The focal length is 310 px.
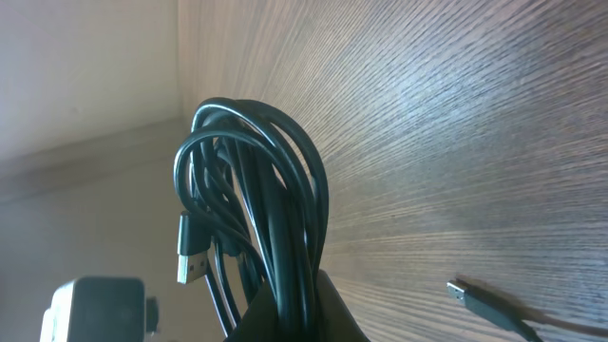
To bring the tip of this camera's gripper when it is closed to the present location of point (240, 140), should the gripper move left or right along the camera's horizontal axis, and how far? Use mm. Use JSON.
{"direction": "left", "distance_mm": 17}

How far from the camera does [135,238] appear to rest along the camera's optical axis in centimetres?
85.2

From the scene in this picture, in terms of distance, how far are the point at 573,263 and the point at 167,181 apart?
92.8 cm

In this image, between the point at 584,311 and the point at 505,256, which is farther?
the point at 505,256

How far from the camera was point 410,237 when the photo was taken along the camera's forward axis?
21.9 centimetres

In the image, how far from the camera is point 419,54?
6.43 inches

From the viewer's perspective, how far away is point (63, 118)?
71.4 centimetres

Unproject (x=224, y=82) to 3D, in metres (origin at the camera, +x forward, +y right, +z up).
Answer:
(0.464, -0.115, 0.133)

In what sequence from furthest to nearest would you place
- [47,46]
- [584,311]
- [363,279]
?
[47,46]
[363,279]
[584,311]

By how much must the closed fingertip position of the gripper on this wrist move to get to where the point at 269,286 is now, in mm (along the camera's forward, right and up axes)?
(-18, -8, 6)

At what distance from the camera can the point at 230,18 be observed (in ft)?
1.197

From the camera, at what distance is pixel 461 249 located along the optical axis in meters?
0.184

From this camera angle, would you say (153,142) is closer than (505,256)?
No

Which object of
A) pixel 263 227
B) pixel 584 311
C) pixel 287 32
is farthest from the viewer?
pixel 287 32

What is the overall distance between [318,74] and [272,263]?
200 mm

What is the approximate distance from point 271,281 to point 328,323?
0.063 ft

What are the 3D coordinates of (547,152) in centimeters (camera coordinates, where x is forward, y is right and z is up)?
(12.7, 10.3, 0.7)

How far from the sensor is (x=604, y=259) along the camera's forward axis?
0.123 metres

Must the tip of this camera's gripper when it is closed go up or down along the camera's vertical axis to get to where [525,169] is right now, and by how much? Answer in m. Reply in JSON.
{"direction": "up", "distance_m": 0.035}

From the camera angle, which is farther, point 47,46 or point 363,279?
point 47,46

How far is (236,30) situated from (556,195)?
0.346 meters

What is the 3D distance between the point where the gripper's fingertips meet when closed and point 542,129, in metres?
0.117

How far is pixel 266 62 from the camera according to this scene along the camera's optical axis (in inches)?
12.67

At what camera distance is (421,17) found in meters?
0.155

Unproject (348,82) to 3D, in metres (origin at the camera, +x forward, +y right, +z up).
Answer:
(0.221, 0.034, 0.063)

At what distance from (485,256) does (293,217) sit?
14.3 cm

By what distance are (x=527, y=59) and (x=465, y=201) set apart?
78mm
